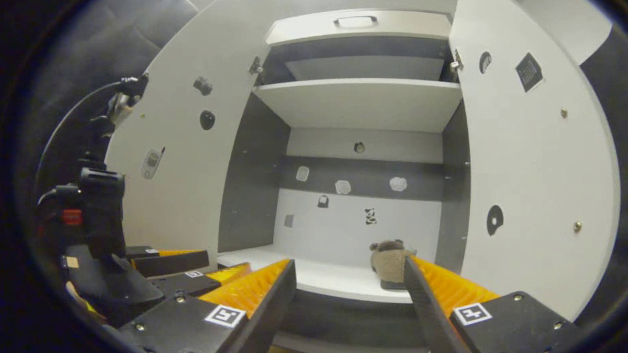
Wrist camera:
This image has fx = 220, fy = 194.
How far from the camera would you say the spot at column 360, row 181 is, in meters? ~0.617 meters.
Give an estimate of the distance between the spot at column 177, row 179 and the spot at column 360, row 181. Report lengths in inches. ~18.9 inches.
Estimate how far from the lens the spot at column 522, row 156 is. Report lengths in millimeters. ~135 millimeters.
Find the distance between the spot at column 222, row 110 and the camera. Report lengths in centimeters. ~40.2 centimeters.
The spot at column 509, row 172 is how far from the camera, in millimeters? ~162 millimeters.
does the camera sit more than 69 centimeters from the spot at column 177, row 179 No.
